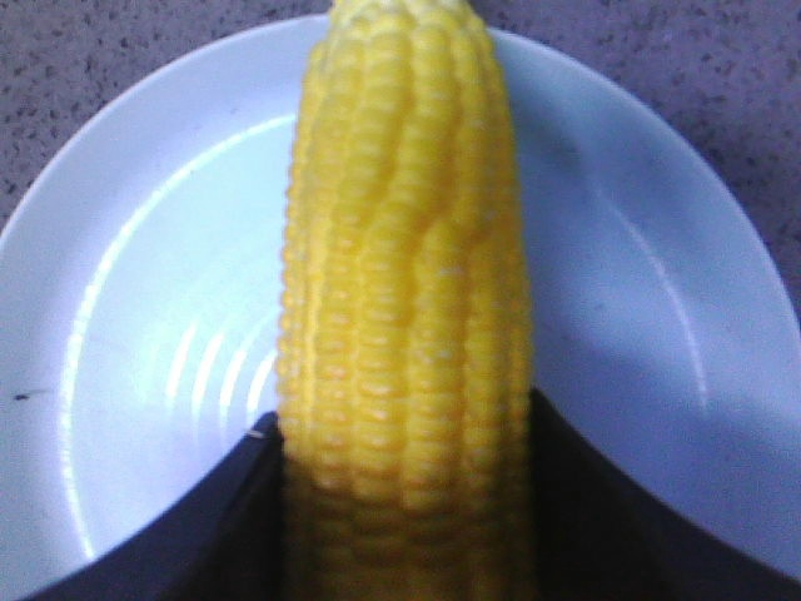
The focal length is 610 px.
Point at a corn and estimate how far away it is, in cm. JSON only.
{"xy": [404, 359], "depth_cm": 9.6}
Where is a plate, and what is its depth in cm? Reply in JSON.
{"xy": [140, 282], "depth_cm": 15.4}
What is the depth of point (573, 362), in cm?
14.3
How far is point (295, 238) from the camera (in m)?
0.11
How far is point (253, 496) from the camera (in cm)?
8.7
